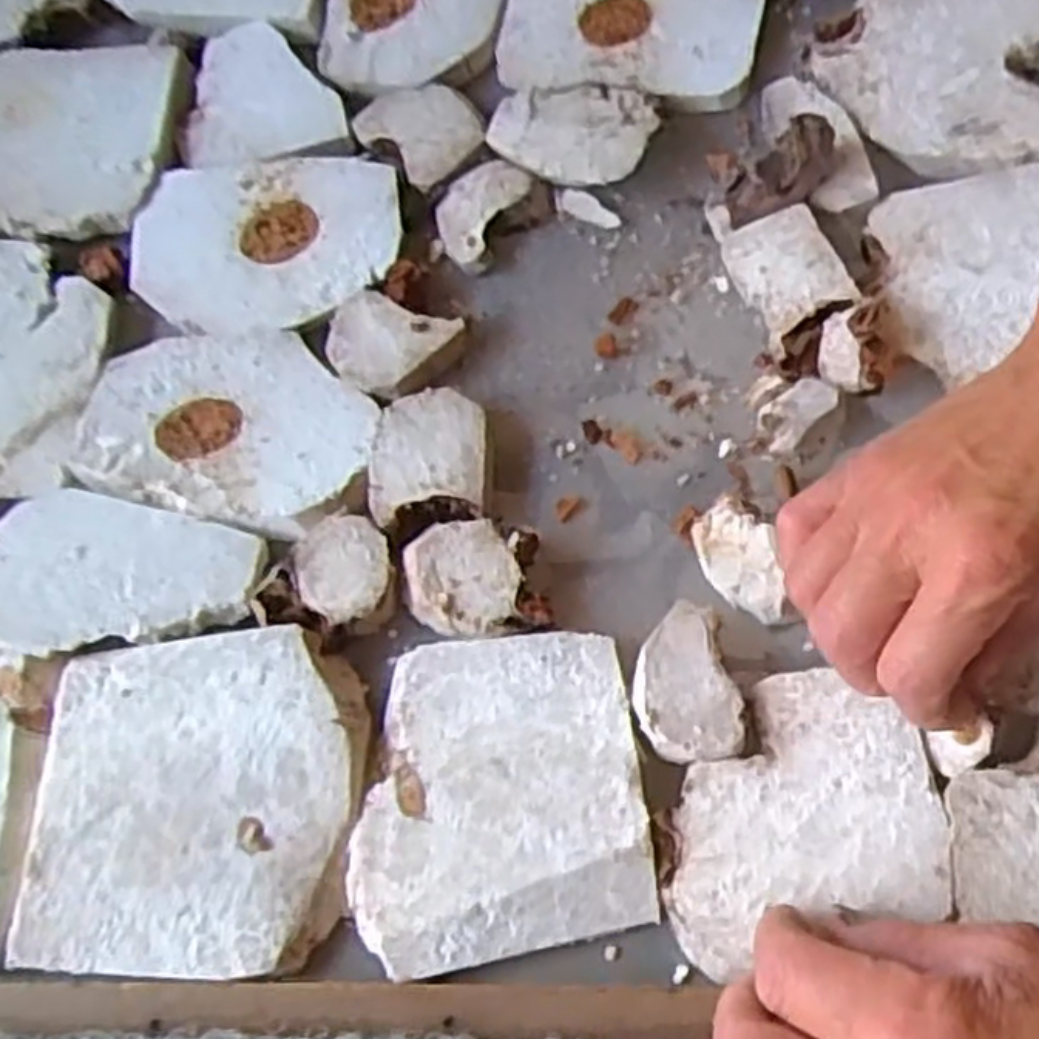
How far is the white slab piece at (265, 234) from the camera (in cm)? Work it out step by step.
Edges: (130, 258), (403, 234)
True size ≈ 11.2 cm
Size in the image = sqrt((403 - 130)^2 + (258 - 234)^2) = 274 px
Focal length ≈ 1070 px
Distance = focal length * true size / size in the image = 1070 * 11.2 / 274 = 43.7 cm
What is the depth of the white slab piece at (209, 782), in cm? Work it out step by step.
Edges: (34, 802), (359, 802)
True size ≈ 10.6 cm
Size in the image = 359 - 34 = 325 px
Distance = focal length * true size / size in the image = 1070 * 10.6 / 325 = 34.9 cm
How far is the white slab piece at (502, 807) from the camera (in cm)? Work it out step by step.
Edges: (504, 635), (504, 960)
True size ≈ 10.5 cm
Size in the image = 960 - 635 = 325 px
Distance = focal length * true size / size in the image = 1070 * 10.5 / 325 = 34.6 cm
